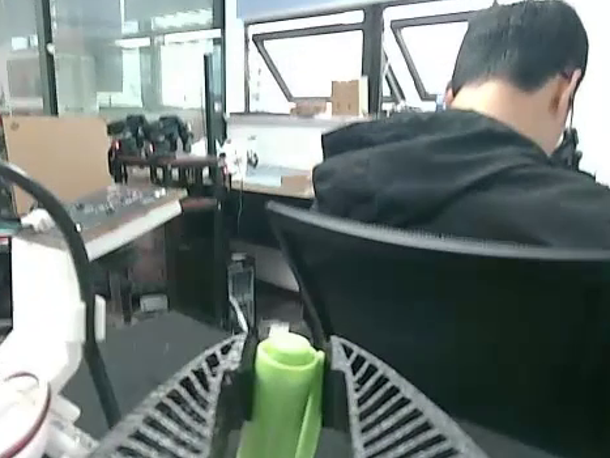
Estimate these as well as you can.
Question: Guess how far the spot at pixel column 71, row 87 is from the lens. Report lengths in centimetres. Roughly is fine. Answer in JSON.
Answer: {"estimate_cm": 304}

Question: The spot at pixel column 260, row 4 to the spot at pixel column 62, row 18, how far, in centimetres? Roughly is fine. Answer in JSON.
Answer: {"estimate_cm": 101}

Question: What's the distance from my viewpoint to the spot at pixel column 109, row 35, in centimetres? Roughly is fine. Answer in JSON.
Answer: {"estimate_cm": 309}

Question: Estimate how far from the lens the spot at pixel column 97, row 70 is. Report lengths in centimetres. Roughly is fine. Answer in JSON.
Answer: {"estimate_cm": 309}

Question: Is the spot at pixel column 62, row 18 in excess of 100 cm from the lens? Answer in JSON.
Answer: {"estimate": true}

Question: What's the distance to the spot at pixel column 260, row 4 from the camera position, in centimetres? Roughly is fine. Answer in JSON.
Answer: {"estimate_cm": 273}

